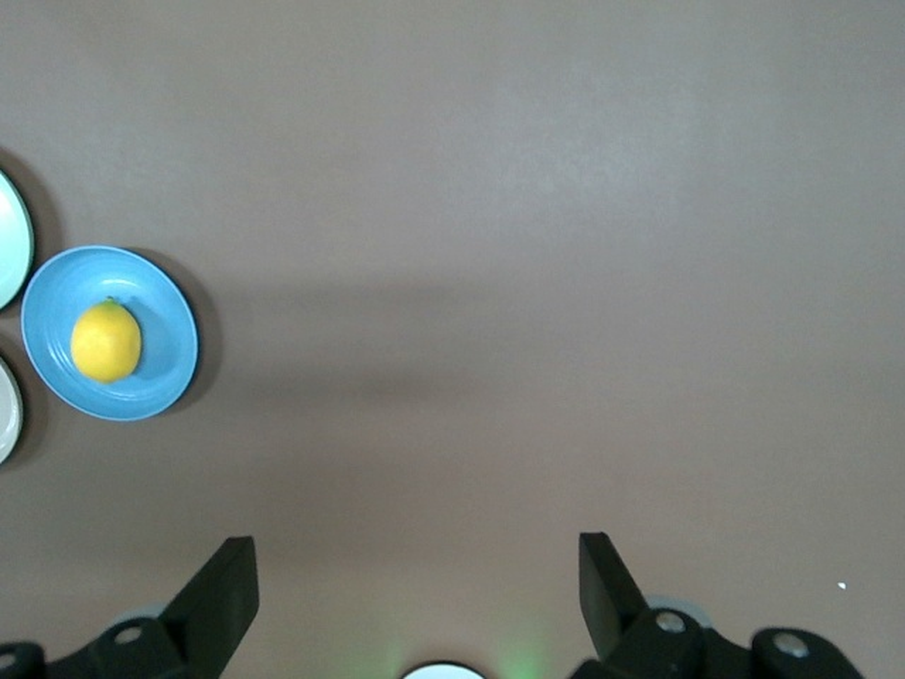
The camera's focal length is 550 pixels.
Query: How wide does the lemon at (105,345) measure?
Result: 2.9 inches.
